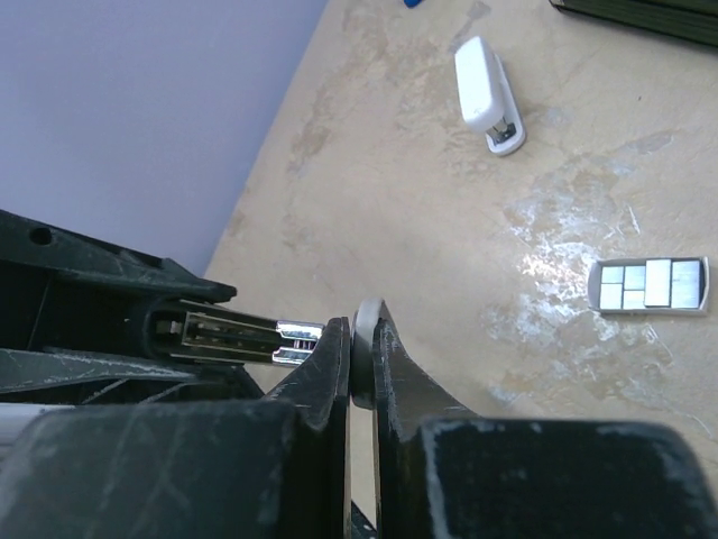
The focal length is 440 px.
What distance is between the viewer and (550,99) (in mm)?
340

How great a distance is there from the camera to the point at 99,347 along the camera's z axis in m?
0.210

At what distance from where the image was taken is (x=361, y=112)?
0.524 meters

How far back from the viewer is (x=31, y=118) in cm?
55.5

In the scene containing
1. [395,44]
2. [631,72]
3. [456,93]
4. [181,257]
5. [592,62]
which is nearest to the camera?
[631,72]

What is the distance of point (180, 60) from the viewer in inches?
24.83

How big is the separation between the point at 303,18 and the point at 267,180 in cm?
28.8

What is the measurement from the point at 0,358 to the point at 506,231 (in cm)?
30.3

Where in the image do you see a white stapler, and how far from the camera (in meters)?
(489, 94), 0.318 meters

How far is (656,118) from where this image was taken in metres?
0.278

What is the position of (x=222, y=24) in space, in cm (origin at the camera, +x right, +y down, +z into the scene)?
(-21.6, -37.4, 64.9)

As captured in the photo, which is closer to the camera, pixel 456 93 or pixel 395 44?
pixel 456 93

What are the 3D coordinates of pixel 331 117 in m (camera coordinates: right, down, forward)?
(-0.047, -0.206, 0.572)

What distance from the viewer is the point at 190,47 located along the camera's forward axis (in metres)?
0.633

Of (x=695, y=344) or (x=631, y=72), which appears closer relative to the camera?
(x=695, y=344)

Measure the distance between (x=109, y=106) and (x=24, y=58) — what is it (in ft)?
0.320

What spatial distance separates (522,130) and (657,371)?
19.7 centimetres

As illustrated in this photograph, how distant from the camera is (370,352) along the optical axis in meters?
0.121
